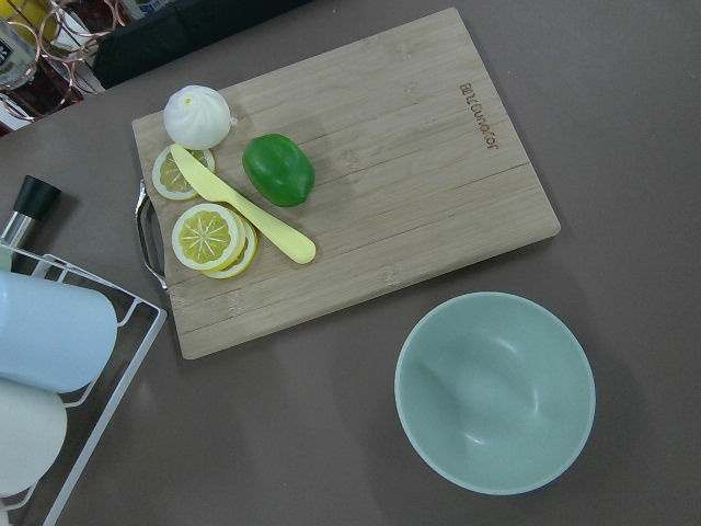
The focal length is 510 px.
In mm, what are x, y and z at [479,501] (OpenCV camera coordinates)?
(97, 178, 385)

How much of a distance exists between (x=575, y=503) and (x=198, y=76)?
0.503m

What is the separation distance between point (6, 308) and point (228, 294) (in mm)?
164

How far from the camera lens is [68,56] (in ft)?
1.889

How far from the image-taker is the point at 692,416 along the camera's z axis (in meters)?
0.380

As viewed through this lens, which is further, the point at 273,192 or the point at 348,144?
the point at 348,144

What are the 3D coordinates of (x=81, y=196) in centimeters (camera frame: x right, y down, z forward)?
(-25.8, -6.6, 48.8)

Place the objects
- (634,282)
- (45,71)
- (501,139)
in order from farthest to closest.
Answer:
(45,71) > (501,139) > (634,282)

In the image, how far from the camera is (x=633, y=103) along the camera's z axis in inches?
17.68

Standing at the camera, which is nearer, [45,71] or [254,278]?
[254,278]

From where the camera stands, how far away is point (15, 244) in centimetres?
46.4

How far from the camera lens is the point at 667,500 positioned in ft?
1.206

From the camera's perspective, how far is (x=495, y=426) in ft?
1.292

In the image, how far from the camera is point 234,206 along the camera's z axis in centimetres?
44.1

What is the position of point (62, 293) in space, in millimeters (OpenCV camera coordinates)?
(-191, 18, 338)

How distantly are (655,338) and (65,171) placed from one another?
1.797ft

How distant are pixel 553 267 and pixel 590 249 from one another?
0.035 meters

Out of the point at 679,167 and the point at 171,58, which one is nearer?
the point at 679,167

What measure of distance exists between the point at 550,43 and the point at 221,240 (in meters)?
0.351

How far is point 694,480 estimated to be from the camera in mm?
369

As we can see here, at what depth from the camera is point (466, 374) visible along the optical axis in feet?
1.332

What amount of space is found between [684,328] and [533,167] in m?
0.175

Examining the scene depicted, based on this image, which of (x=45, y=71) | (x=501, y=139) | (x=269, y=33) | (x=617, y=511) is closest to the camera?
(x=617, y=511)
